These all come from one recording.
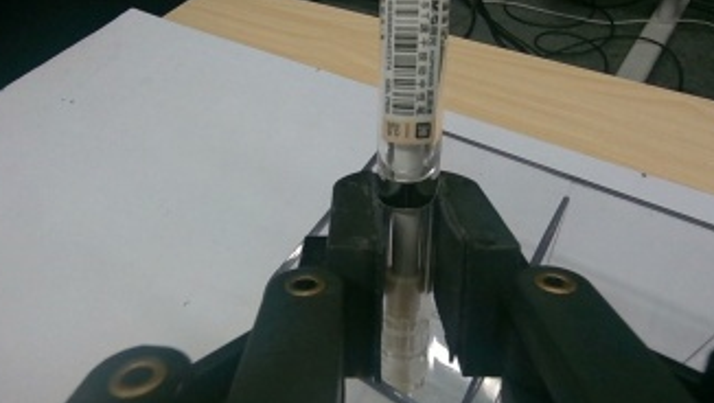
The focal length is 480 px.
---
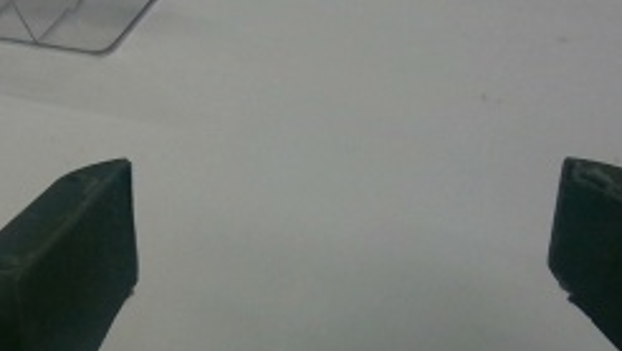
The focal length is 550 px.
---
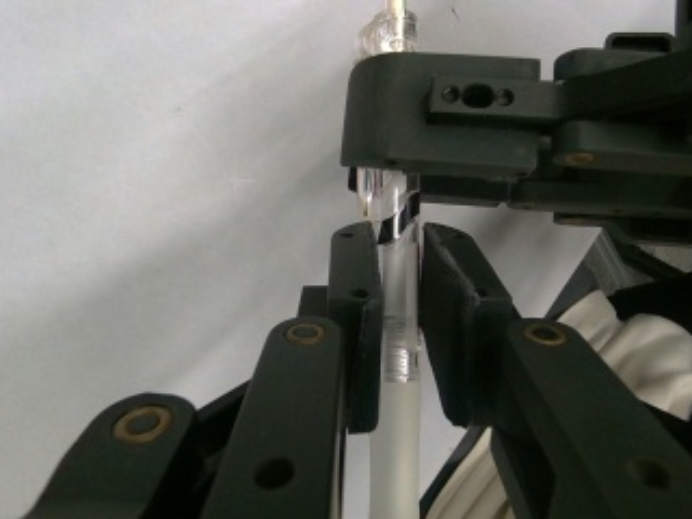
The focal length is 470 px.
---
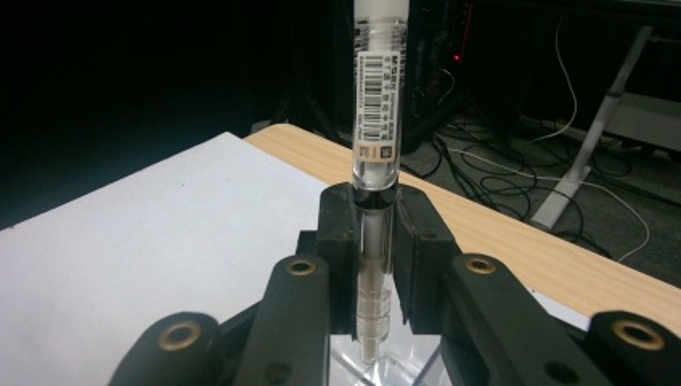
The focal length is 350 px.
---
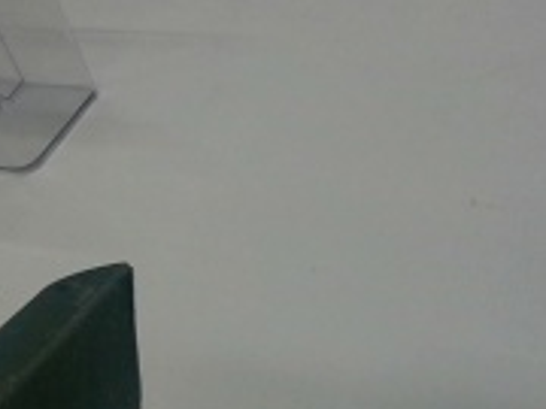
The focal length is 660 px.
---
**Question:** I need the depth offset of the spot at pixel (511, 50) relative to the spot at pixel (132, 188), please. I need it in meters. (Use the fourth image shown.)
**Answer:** around 1.046 m

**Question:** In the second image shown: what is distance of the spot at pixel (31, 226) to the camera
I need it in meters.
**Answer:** around 0.072 m

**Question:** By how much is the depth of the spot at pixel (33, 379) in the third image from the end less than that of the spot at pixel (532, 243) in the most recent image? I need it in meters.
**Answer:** 0.092 m

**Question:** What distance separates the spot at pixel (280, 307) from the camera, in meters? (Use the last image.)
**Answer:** around 0.208 m

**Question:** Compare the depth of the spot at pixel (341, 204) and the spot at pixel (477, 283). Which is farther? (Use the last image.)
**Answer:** the spot at pixel (341, 204)

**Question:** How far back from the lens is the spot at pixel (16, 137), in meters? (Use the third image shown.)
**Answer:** around 0.119 m

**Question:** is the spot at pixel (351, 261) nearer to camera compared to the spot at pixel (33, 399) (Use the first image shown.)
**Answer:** yes

